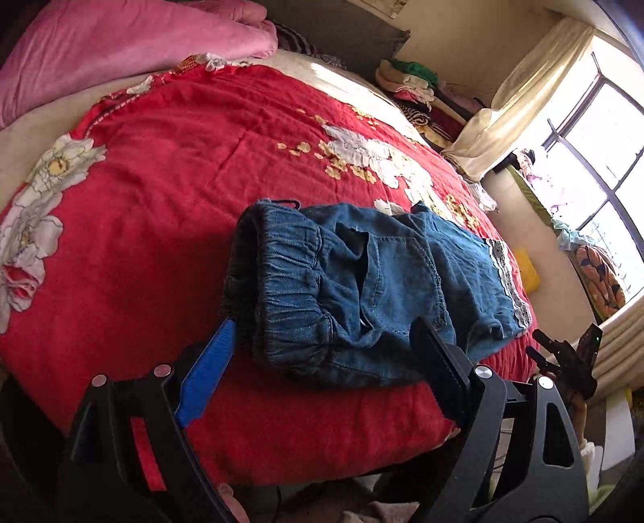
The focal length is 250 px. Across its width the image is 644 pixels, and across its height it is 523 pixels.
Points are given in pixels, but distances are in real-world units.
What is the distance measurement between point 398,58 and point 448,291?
88.51 inches

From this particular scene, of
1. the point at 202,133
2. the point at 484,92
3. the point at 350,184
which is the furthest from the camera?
the point at 484,92

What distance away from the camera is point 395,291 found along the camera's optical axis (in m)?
0.194

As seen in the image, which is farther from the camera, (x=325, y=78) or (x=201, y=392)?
(x=325, y=78)

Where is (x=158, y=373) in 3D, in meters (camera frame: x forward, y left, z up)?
(0.064, 0.055, -0.039)

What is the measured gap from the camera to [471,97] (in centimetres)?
162.8

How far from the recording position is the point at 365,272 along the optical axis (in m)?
0.175

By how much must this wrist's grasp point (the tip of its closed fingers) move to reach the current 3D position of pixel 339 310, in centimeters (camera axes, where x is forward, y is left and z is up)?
(1.5, -1.1, 0.3)

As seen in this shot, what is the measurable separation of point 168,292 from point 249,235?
0.067m

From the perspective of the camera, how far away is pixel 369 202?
311mm

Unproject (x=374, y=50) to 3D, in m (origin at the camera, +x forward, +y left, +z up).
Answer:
(1.483, -0.434, 1.700)

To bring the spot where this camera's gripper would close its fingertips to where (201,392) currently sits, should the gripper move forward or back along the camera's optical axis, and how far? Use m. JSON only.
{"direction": "back", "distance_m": 0.061}

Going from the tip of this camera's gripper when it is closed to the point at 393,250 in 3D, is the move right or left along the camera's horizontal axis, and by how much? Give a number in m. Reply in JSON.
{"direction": "right", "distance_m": 0.065}

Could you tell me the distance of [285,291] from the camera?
13.2 cm

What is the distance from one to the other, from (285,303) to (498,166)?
2.227m

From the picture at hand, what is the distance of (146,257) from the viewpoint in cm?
13.8

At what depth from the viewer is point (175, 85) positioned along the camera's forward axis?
0.793 feet

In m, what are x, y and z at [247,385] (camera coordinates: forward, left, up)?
(0.136, 0.046, -0.080)

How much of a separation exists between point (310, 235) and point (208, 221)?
87mm

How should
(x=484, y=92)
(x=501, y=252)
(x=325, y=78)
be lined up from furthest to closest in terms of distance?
(x=484, y=92), (x=325, y=78), (x=501, y=252)

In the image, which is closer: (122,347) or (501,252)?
(122,347)

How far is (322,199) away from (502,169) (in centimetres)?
211.6

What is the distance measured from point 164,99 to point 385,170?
0.365 m

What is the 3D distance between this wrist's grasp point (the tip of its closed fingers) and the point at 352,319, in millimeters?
27

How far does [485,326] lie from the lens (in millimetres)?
237

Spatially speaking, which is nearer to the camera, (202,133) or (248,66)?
(202,133)

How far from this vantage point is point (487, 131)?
1405mm
